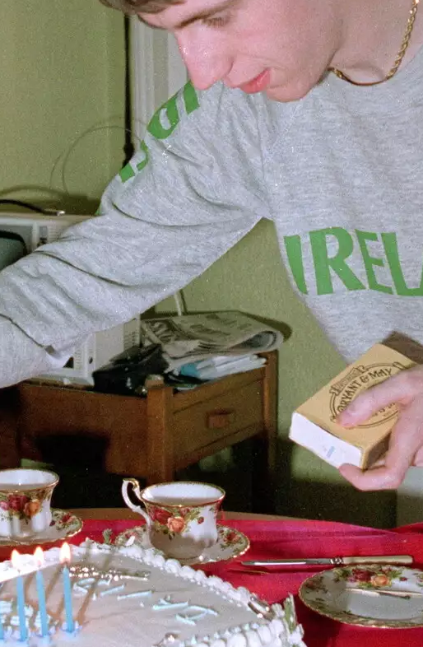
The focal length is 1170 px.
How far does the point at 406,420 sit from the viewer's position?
1.20 m

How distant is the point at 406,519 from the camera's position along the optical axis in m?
2.78

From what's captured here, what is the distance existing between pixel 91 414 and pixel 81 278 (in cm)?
117

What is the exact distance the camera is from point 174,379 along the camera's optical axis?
284 cm

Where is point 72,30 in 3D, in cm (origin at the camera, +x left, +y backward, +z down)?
(43, -365, -92)

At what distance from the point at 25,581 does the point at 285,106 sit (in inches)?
28.4

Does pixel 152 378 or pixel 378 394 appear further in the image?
pixel 152 378

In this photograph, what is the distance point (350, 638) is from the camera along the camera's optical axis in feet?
4.29

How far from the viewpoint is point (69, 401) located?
2865 mm

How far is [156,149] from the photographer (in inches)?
67.4

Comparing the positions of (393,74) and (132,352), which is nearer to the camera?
(393,74)

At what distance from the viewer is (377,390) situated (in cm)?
119

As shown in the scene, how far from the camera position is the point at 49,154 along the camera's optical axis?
3651 millimetres

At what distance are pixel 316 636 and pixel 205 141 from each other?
72cm

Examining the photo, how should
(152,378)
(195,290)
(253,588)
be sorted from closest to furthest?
(253,588)
(152,378)
(195,290)

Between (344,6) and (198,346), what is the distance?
1.64 m

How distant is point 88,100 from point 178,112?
2100mm

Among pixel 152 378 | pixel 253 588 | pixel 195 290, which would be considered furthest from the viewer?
pixel 195 290

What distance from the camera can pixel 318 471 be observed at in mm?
3185

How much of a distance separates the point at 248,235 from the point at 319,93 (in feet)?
5.32

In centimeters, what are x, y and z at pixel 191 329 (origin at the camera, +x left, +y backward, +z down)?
(5, -313, 2)

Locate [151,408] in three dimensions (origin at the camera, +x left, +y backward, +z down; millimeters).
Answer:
(140, -2745, 200)
